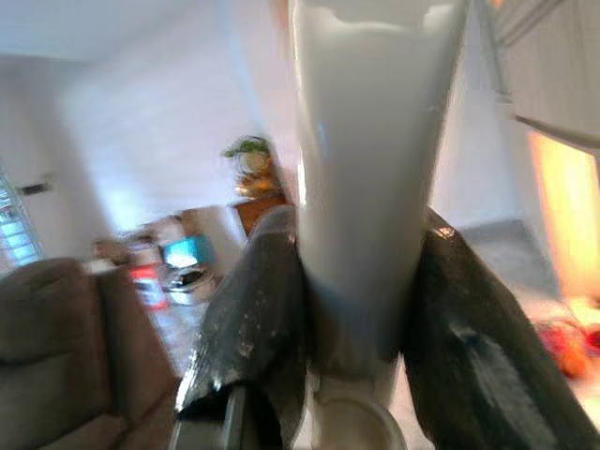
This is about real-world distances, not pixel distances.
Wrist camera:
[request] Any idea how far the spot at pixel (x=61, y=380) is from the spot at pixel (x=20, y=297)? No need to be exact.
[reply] 21 centimetres
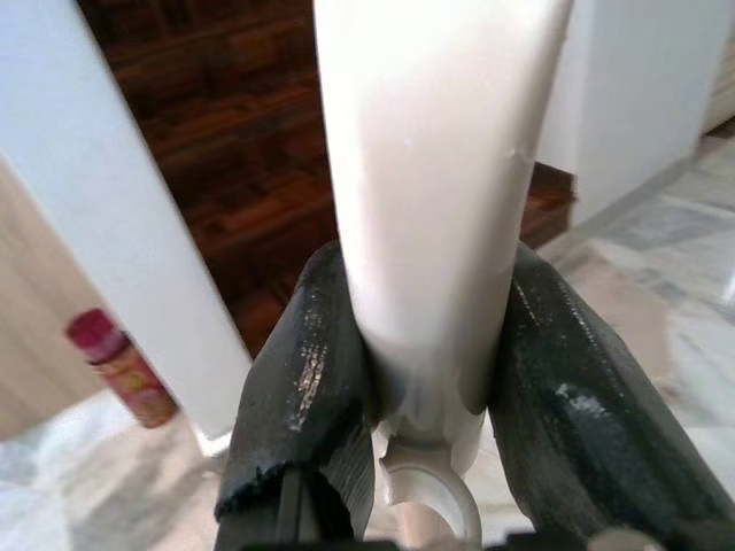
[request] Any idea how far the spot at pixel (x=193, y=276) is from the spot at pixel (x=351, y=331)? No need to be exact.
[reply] 76 centimetres
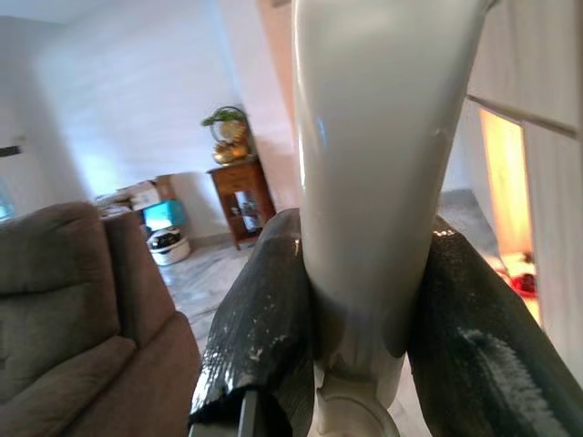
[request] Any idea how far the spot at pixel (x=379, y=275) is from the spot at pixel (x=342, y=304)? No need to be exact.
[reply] 1 centimetre
